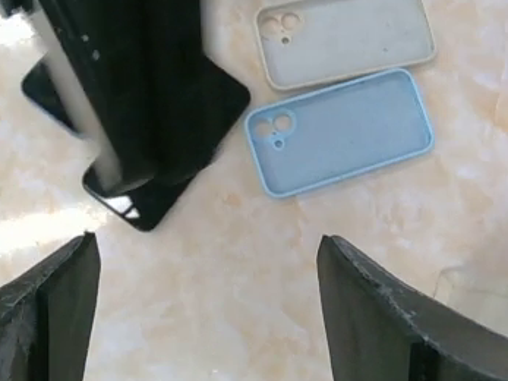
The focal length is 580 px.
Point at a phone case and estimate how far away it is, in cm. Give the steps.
Position in the image: (316, 41)
Opposite edges: (261, 52), (426, 19)
Span in the image = √((426 − 261)² + (52 − 19)²) = 168 px
True span ≈ 15.1 cm
Depth = focal length × true span ÷ span in the image = 580 × 15.1 ÷ 168 = 52.1 cm
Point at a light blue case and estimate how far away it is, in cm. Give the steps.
Position in the image: (327, 137)
Opposite edges: (255, 158), (422, 105)
Span in the image = √((422 − 255)² + (158 − 105)²) = 175 px
True span ≈ 15.2 cm
Depth = focal length × true span ÷ span in the image = 580 × 15.2 ÷ 175 = 50.4 cm
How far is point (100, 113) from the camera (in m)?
0.116
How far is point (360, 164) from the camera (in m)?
0.477
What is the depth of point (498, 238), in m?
0.481
